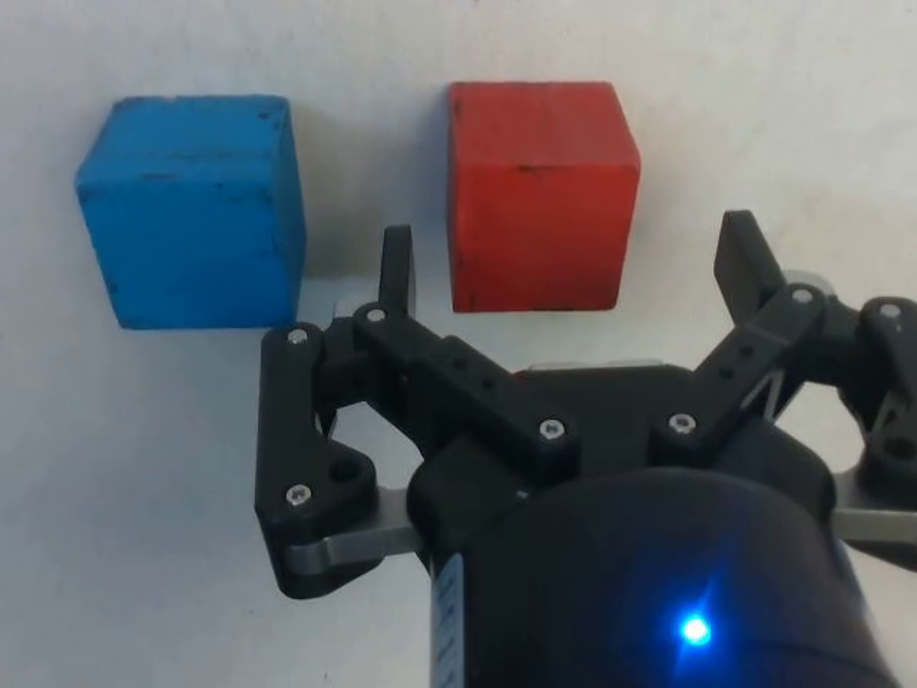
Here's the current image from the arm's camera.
Seen from the camera, in which direction would pushing the blue cube at pixel (192,211) sideways first bring it nearer to the red cube at pixel (542,192): right or left?
Answer: right
If the left and right halves of the photo were swapped, would the blue cube at pixel (192,211) end up in the right half?
Answer: yes
